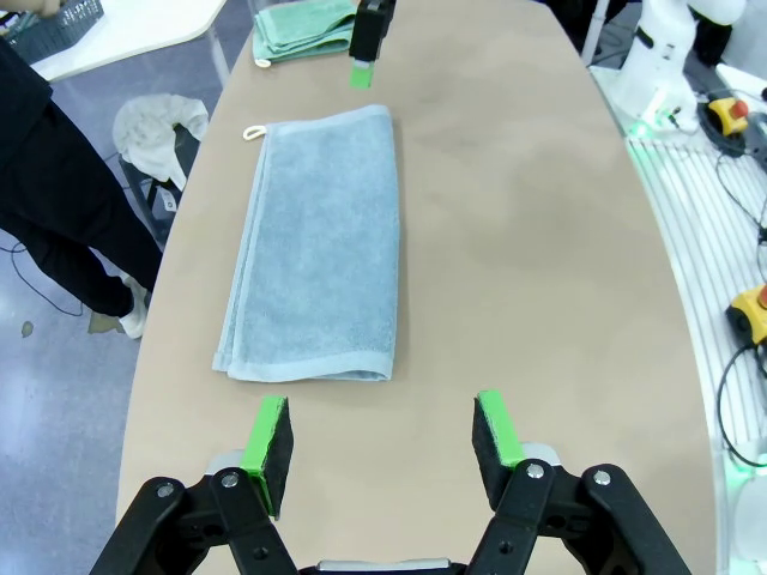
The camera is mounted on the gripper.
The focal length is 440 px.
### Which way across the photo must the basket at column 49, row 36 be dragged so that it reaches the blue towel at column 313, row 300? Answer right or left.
right

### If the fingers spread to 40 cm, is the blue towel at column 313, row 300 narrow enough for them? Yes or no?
Yes

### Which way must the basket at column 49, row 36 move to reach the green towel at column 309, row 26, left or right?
right

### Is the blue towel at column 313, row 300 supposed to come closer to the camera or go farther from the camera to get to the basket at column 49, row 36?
farther

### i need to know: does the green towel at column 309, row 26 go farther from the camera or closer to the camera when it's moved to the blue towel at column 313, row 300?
closer

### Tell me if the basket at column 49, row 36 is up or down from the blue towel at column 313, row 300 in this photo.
up

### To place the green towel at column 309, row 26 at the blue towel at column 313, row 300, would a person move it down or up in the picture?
down

